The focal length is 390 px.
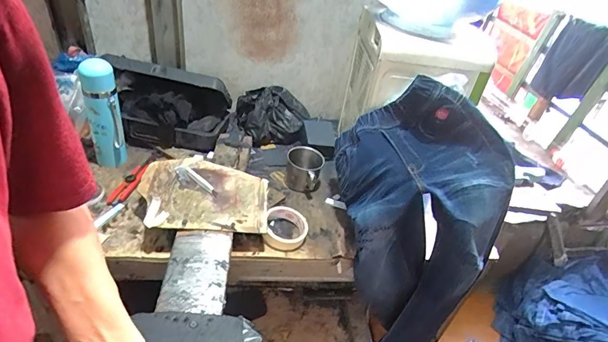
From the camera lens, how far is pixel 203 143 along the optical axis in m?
0.918

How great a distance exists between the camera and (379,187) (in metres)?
0.705

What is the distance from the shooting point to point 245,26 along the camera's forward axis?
3.484 feet

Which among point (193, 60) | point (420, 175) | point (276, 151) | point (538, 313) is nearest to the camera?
point (420, 175)

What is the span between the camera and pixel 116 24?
1.040 meters

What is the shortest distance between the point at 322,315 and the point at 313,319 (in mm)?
41

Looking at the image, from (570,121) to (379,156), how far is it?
165.1 centimetres

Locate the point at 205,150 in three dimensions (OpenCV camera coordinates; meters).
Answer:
(-0.236, -0.049, 0.920)

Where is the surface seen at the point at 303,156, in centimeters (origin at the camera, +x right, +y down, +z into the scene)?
(-0.1, -3.4, 91.3)

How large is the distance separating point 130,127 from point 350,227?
1.849 feet

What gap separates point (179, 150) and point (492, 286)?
147.5 cm

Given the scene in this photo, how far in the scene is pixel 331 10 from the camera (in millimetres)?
1049

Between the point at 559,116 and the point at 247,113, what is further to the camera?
the point at 559,116

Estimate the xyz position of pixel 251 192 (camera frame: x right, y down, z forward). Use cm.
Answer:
(-10.7, 4.4, 79.0)

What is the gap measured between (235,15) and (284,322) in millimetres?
1122

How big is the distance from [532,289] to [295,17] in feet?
4.680

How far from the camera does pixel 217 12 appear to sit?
103.5 cm

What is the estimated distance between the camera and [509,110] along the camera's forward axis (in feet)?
6.643

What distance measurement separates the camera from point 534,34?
1.782 m

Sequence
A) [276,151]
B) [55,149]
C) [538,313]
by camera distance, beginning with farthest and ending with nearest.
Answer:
[538,313] → [276,151] → [55,149]

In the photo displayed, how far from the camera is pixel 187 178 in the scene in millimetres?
766

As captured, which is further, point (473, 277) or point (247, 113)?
point (247, 113)

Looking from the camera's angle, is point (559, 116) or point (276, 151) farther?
point (559, 116)
